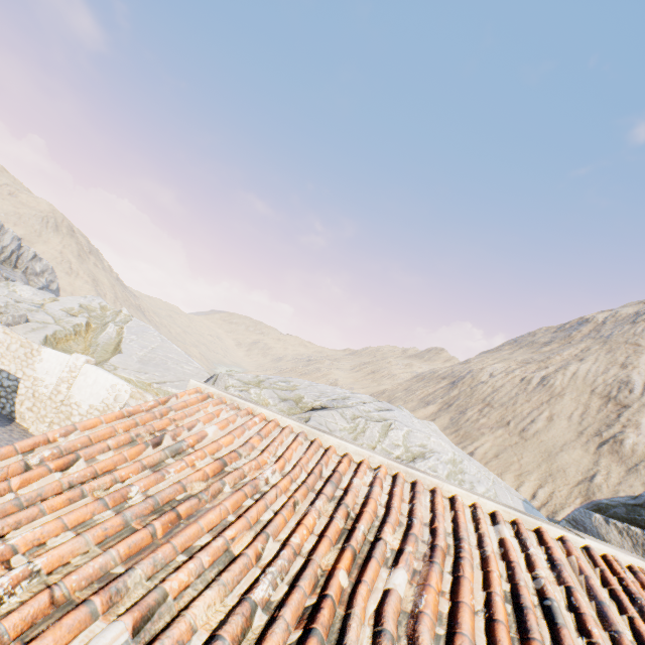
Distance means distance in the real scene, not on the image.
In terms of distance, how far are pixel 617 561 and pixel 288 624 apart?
2941mm

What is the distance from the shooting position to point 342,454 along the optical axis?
3531 millimetres

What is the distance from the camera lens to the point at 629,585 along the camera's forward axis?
248cm

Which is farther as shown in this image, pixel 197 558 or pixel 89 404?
pixel 89 404

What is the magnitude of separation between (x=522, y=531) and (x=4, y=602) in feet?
11.5

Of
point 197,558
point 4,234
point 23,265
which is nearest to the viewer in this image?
point 197,558

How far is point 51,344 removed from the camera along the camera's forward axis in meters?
17.9

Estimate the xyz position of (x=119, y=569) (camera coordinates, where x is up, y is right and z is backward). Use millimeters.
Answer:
(-1276, -1047, -1663)

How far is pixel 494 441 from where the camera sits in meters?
34.6

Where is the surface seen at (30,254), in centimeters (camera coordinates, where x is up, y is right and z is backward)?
(786, -3373, -3728)

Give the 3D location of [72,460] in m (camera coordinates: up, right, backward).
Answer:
(-0.98, -1.78, -2.29)

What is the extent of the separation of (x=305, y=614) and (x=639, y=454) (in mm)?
38345

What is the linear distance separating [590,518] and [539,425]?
28.0 meters

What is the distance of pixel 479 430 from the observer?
123 ft

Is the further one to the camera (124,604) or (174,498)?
(174,498)

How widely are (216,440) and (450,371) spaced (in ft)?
222

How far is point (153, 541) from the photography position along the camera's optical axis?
1.87 m

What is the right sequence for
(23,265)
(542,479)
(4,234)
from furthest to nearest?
(23,265), (4,234), (542,479)

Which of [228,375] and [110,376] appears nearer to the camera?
[110,376]

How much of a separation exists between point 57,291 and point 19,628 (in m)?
52.5

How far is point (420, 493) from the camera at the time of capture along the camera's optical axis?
120 inches

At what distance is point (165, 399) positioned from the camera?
3.58 metres

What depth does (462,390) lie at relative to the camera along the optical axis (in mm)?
50094
